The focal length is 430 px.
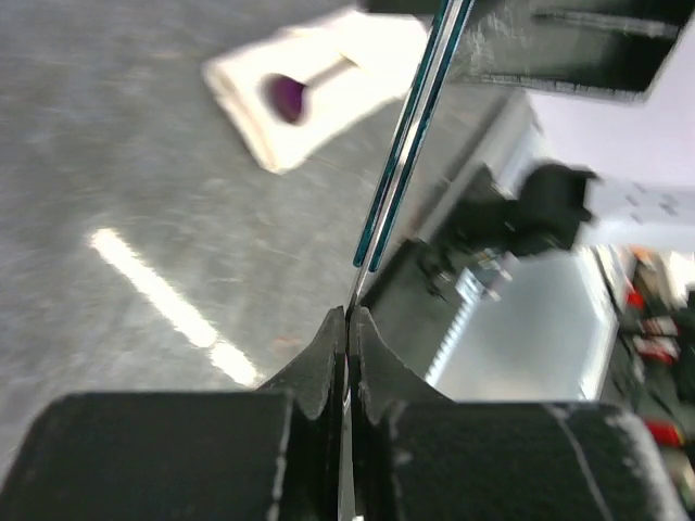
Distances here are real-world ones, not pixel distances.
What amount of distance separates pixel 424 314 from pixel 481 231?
11.8cm

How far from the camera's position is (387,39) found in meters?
0.417

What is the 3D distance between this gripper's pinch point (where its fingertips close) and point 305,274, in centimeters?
22.3

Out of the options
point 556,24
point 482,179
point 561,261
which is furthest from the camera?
point 561,261

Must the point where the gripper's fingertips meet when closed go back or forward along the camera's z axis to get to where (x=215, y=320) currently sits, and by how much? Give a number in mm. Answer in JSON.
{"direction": "forward", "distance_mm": 161}

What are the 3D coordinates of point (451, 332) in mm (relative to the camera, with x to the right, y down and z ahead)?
(117, 84, 509)

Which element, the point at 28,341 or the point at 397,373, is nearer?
the point at 397,373

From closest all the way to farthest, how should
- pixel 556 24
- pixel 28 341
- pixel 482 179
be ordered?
pixel 556 24 < pixel 28 341 < pixel 482 179

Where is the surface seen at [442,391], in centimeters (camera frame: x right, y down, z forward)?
(10.3, 15.0, 49.3)

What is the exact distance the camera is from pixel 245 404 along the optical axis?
0.112ft

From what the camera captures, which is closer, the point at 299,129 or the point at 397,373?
the point at 397,373

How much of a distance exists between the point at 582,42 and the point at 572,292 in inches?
29.18

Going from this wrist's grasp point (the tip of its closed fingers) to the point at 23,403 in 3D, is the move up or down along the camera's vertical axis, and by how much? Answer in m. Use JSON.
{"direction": "down", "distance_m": 0.059}

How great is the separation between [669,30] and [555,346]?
671 millimetres

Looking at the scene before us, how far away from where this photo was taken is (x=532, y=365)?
66.1 cm

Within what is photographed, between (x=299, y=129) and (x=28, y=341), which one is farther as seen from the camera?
(x=299, y=129)

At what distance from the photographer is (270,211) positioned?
347mm

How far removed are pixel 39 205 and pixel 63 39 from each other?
0.102m

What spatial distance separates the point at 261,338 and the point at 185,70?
0.676ft

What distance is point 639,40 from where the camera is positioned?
14.4 cm

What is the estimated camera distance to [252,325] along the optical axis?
33.1cm

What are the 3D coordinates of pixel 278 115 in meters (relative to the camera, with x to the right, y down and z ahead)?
(-0.058, -0.113, 0.328)

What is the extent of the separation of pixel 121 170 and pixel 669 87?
2.268ft

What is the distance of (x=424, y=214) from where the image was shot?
0.491 meters

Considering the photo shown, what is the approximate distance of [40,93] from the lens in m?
0.243

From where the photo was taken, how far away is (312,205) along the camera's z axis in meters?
0.377

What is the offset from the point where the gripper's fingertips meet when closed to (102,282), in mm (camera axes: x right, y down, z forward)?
(-153, -6, 111)
